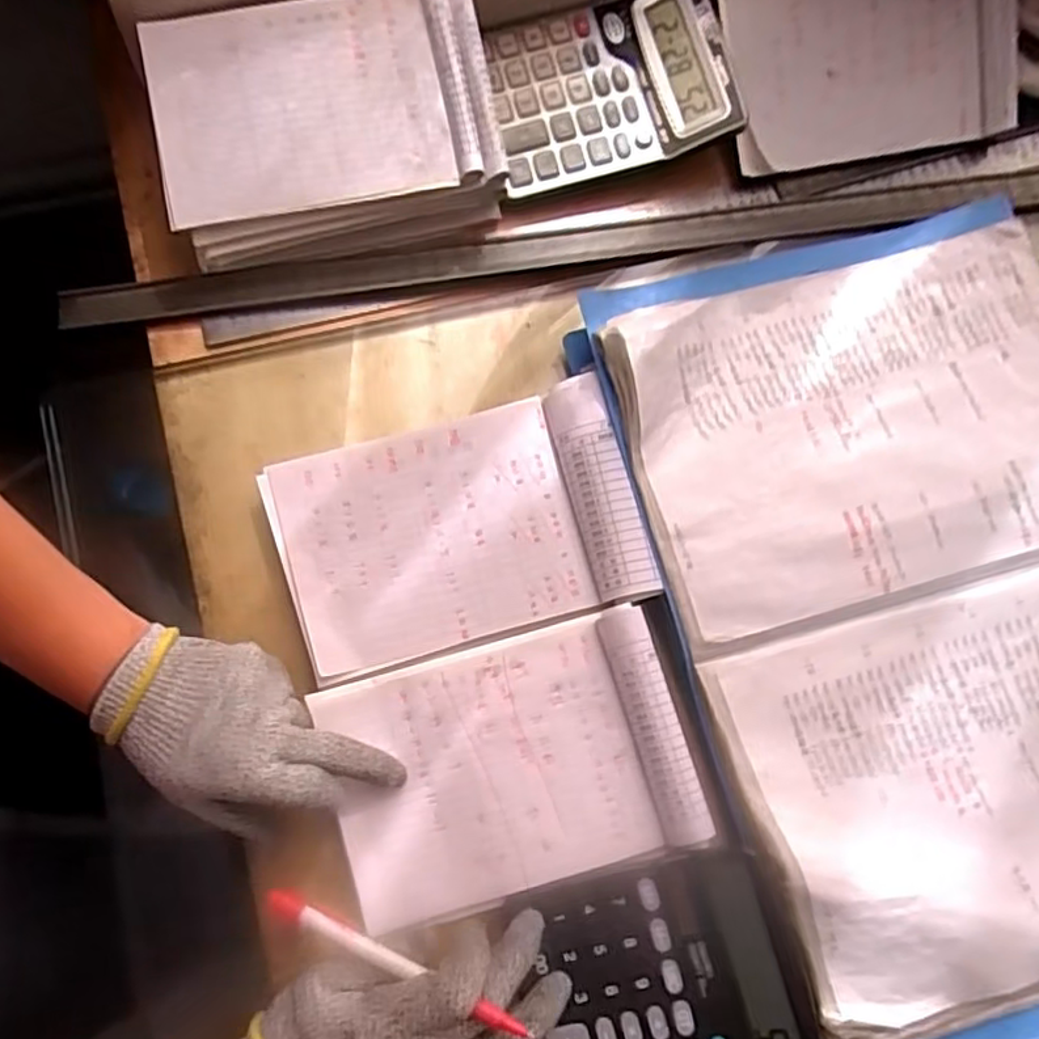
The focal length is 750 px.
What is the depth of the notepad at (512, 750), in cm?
42.3
